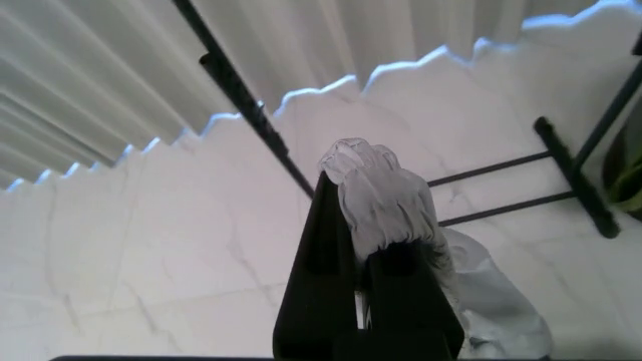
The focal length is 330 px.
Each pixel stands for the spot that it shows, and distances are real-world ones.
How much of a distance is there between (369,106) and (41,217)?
5.536ft

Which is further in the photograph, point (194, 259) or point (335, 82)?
point (335, 82)

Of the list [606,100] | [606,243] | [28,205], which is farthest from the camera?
[28,205]

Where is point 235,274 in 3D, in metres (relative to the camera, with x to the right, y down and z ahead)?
(-0.295, 0.322, 1.138)

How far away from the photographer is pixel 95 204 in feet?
5.05

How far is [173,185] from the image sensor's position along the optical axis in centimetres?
144.3

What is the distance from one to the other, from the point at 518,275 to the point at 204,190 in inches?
45.72

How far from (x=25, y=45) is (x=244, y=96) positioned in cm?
112.2

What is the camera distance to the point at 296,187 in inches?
48.64

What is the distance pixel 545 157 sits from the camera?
0.99 m

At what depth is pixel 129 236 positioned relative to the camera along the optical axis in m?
1.37

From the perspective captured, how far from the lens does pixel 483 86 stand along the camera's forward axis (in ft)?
3.94

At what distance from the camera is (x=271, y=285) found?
3.539ft

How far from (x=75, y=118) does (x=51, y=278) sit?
69.9 cm

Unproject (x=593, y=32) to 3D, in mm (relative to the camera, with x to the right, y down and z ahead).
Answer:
(993, -546, 1171)

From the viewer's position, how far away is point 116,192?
153.2 cm

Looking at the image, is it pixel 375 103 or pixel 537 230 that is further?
pixel 375 103

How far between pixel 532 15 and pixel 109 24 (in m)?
1.54

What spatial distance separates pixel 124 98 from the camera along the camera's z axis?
1358mm

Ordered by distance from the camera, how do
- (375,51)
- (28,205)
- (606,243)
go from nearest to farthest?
1. (606,243)
2. (375,51)
3. (28,205)

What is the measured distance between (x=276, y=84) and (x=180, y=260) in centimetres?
81.7

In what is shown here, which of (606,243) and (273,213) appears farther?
(273,213)

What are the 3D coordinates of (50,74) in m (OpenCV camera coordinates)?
(-1.037, -0.418, 1.240)
